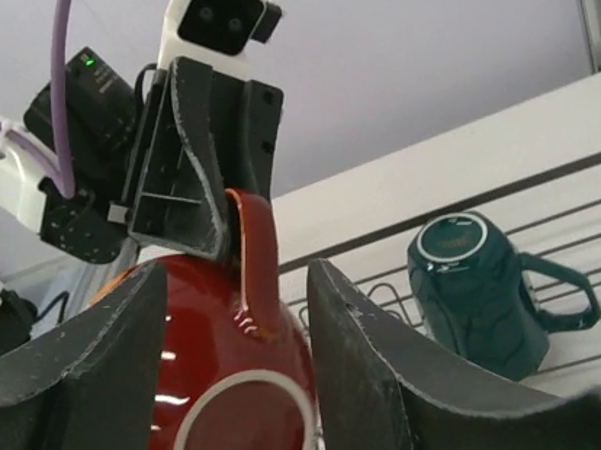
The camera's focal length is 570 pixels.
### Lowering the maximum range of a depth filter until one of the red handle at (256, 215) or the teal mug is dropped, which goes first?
the teal mug

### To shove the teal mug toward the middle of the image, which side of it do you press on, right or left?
right

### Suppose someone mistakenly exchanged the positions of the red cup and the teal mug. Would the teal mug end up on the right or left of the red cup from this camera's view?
left

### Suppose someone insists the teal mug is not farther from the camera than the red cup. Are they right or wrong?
wrong

